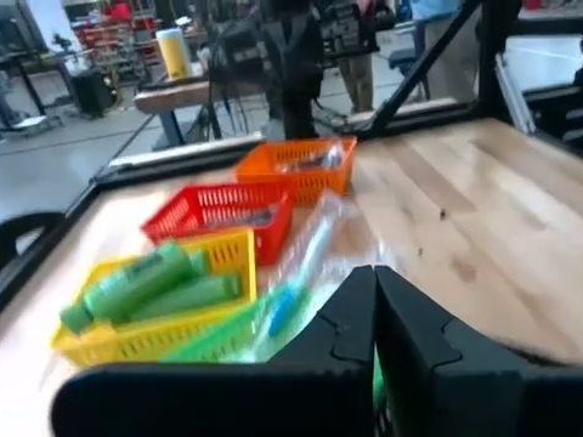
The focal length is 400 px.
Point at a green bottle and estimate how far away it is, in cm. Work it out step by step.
Location: (167, 267)
Endpoints: (122, 268), (142, 304)
Size in the image = √((142 − 122)² + (304 − 268)²) = 41 px
Actual size ≈ 3.4 cm
Depth = focal length × actual size / size in the image = 400 × 3.4 / 41 = 33.2 cm
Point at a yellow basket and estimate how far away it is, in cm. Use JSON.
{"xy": [136, 341], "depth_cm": 30.0}
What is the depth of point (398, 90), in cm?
72.8
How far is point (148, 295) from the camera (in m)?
0.325
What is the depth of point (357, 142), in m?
0.748
